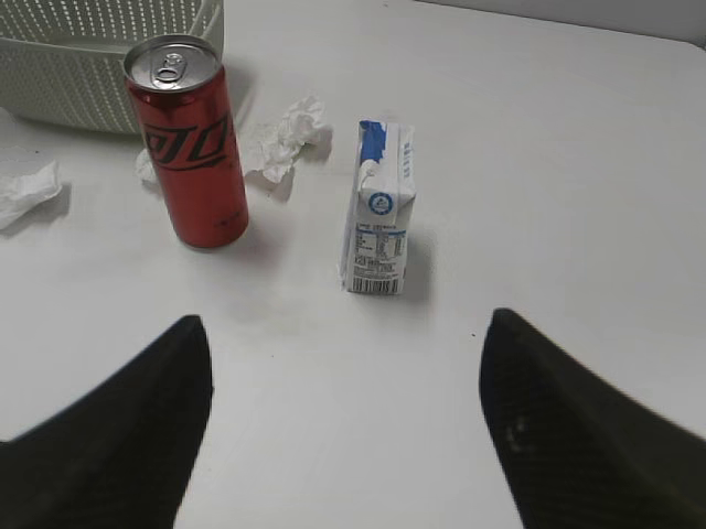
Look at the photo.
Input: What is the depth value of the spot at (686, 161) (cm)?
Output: 48.2 cm, roughly.
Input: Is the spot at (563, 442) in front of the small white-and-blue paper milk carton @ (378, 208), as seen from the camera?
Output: Yes
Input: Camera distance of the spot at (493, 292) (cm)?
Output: It's 38.4 cm away.
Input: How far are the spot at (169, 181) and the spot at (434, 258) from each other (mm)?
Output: Somewhere around 191 mm.
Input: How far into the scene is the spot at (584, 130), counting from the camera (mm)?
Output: 502 mm or so.
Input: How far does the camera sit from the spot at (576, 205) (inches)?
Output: Maybe 17.4 in.
